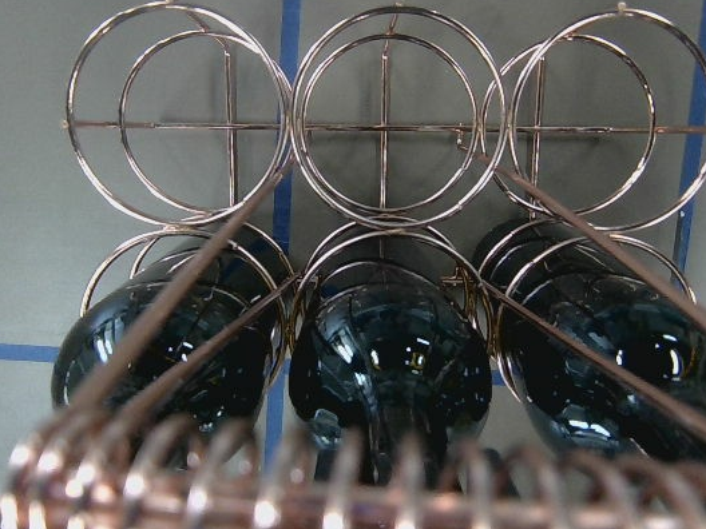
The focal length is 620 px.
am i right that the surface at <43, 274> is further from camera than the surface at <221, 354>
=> Yes.
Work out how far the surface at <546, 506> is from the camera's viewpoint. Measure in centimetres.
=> About 11.5 centimeters.
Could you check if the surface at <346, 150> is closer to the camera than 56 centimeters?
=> Yes.
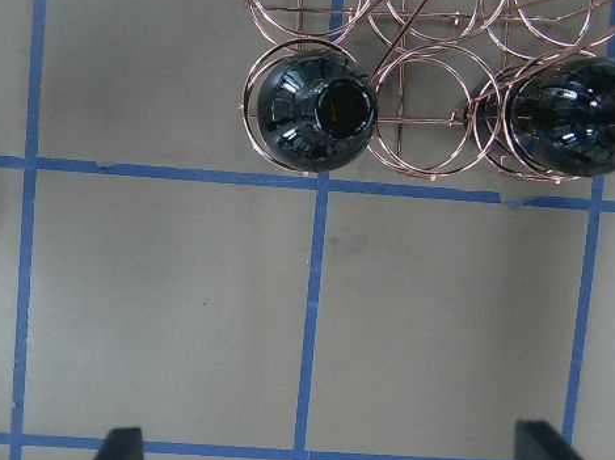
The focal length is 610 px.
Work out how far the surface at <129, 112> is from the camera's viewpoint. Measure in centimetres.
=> About 49.4 centimeters.
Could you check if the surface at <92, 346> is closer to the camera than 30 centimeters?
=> No.
